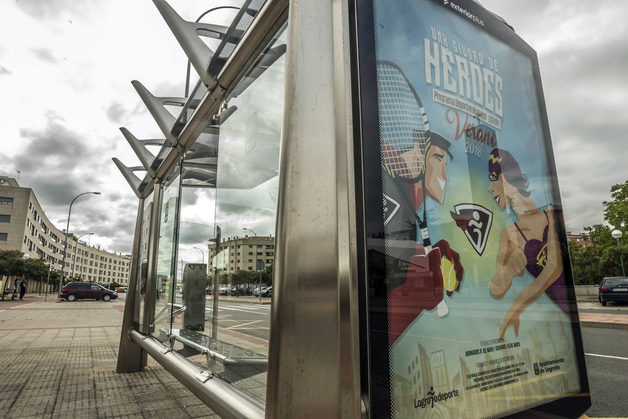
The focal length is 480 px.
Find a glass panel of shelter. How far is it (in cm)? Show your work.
Location: (230, 211)
Edges: (210, 369), (283, 28)
Apparent size = sqrt((283 - 210)^2 + (369 - 28)^2) = 349 px
Physical size ≈ 231.3 cm
Distance = focal length * physical size / apparent size = 480 * 231.3 / 349 = 318.1 cm
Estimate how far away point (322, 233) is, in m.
1.84
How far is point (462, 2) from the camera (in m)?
2.34
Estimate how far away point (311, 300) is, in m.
1.80
